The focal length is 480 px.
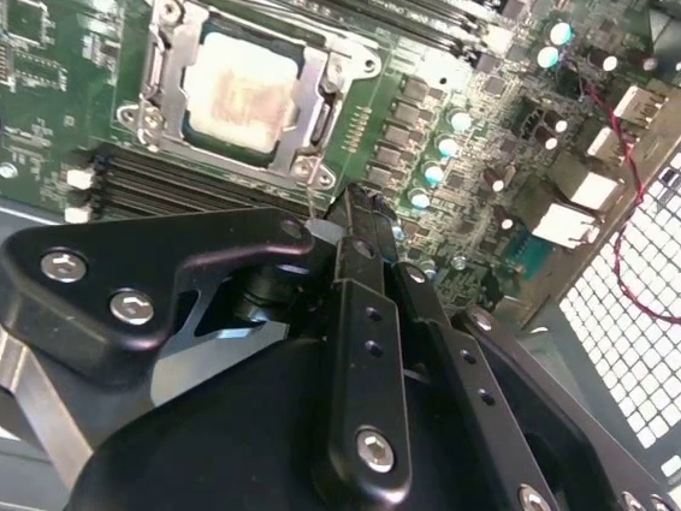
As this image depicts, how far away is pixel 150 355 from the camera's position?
68 mm

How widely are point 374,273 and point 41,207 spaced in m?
0.204

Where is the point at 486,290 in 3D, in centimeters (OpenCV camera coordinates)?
(7.8, 1.9, 25.9)

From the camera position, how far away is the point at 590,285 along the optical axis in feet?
0.678

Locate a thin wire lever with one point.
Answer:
[308, 191]

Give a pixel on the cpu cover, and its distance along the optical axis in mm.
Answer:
(163,69), 193 mm

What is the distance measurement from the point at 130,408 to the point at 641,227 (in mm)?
194

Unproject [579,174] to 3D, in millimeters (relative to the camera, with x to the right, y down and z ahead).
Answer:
(100, -34, 202)

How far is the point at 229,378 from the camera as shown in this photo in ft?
0.236

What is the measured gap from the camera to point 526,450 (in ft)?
0.251

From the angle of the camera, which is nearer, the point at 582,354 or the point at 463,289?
the point at 582,354

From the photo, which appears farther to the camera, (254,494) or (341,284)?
(341,284)

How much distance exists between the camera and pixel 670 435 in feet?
0.511

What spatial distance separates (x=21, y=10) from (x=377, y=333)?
7.92 inches

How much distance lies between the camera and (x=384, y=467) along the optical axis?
62 mm

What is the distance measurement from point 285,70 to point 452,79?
7.1cm

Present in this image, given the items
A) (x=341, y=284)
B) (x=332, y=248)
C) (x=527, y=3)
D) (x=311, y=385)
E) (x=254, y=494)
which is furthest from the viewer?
(x=527, y=3)

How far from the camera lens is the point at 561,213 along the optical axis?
20.5 cm

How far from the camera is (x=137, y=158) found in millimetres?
217
